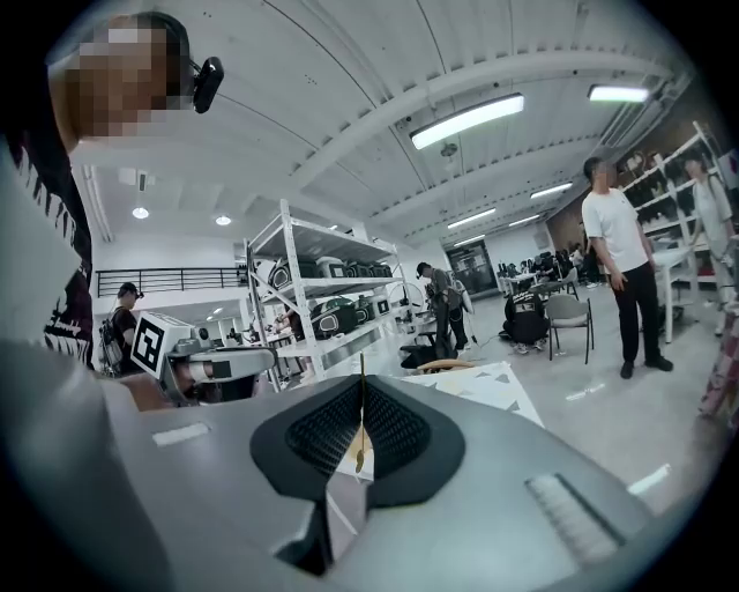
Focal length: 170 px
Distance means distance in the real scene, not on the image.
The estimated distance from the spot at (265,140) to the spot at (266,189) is 0.51 m.
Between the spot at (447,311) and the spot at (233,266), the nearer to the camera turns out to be the spot at (447,311).
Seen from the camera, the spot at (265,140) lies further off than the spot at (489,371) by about 0.56 m.
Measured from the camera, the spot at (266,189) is 1.57 m away.
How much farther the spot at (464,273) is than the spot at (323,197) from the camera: 2.95 m.
